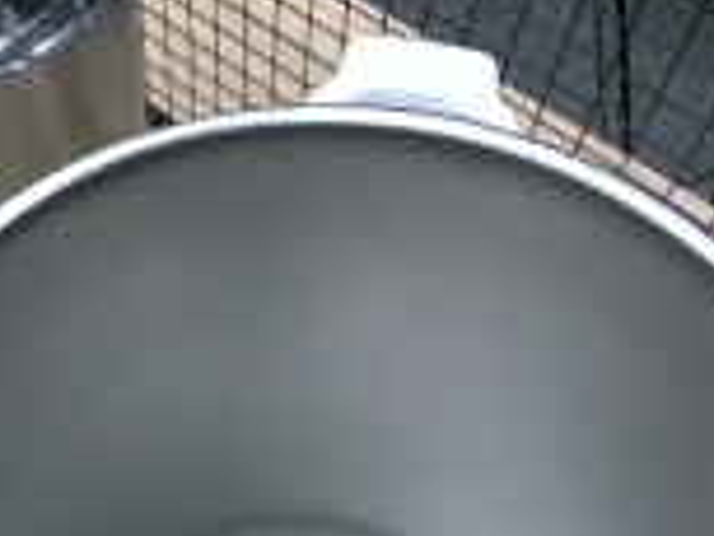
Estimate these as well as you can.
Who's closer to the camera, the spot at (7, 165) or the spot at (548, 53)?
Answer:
The spot at (7, 165).
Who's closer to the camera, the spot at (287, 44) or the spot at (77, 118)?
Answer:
The spot at (77, 118).
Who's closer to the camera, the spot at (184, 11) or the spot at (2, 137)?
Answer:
The spot at (2, 137).
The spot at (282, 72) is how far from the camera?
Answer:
About 0.426 m.
